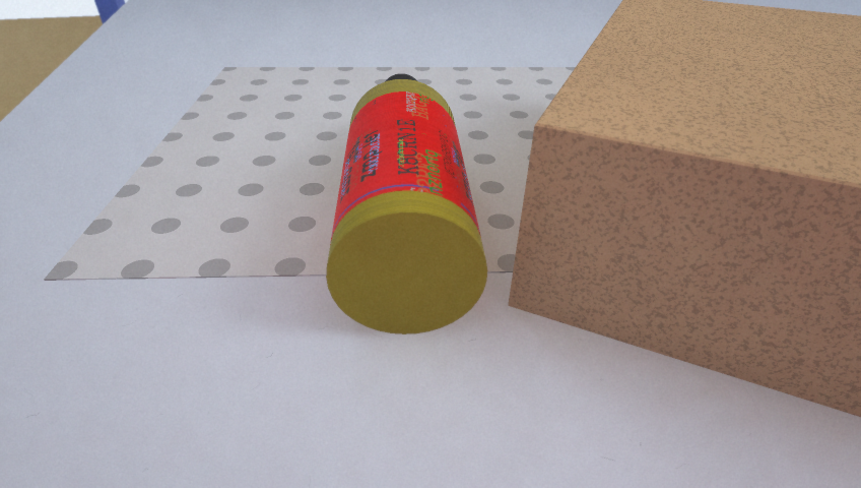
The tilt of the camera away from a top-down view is 53 deg.
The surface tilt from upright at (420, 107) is 73 deg.
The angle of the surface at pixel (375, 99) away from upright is 62 deg.
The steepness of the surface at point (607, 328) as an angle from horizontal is 90 deg.
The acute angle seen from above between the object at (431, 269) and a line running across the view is 87 deg.
